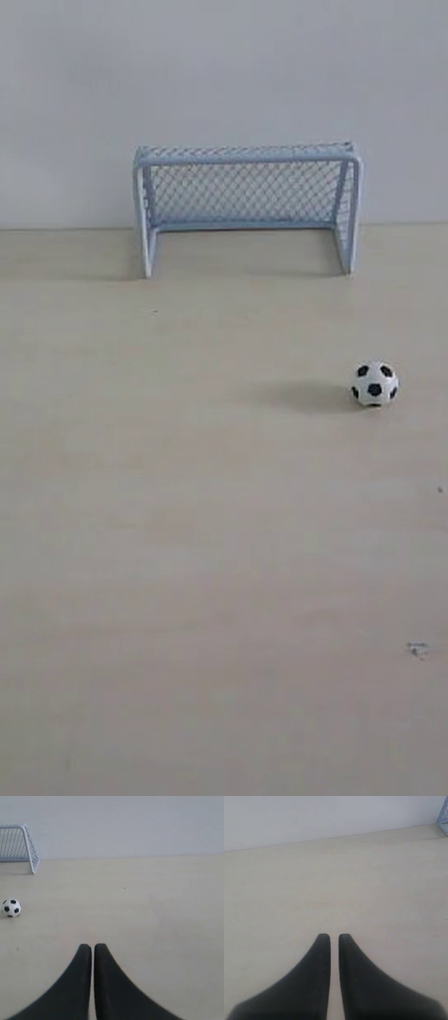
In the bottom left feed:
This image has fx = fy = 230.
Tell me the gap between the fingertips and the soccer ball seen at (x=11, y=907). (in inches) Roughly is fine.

Close to 14 in.

